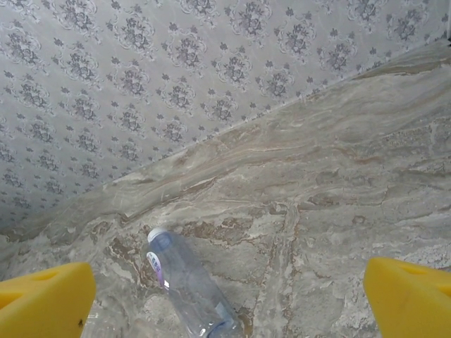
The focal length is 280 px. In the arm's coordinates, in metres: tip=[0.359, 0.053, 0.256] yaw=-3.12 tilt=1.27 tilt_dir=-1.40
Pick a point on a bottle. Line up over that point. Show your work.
Bottle: pixel (206, 313)
Spot straight below the gripper: below the image
Offset right in the image ≈ -0.144 m
Offset up in the image ≈ 0.074 m
Image right, in the arm's axes = (cos(yaw), sin(yaw)) = (cos(-3.12), sin(-3.12)) = (-1.000, -0.022)
Image up, in the arm's axes = (-sin(yaw), cos(yaw)) = (0.022, -1.000)
Move = offset right * image right + offset up * image up = -0.144 * (-1.000, -0.022) + 0.074 * (0.022, -1.000) = (0.146, -0.071) m
New position = tip + move = (0.359, 0.053) + (0.146, -0.071) = (0.505, -0.018) m
Length of the move = sqrt(0.146^2 + (-0.071)^2) = 0.162 m
Lined up to begin with (within 0.02 m)? 0.162 >= 0.02, so no
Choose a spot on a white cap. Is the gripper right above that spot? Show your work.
White cap: pixel (156, 232)
Spot straight below the gripper: below the image
Offset right in the image ≈ -0.207 m
Offset up in the image ≈ 0.183 m
Image right, in the arm's axes = (cos(yaw), sin(yaw)) = (cos(-3.12), sin(-3.12)) = (-1.000, -0.022)
Image up, in the arm's axes = (-sin(yaw), cos(yaw)) = (0.022, -1.000)
Move = offset right * image right + offset up * image up = -0.207 * (-1.000, -0.022) + 0.183 * (0.022, -1.000) = (0.211, -0.178) m
New position = tip + move = (0.359, 0.053) + (0.211, -0.178) = (0.570, -0.125) m
Length of the move = sqrt(0.211^2 + (-0.178)^2) = 0.276 m
Lined up (within 0.02 m)? 0.276 >= 0.02, so no
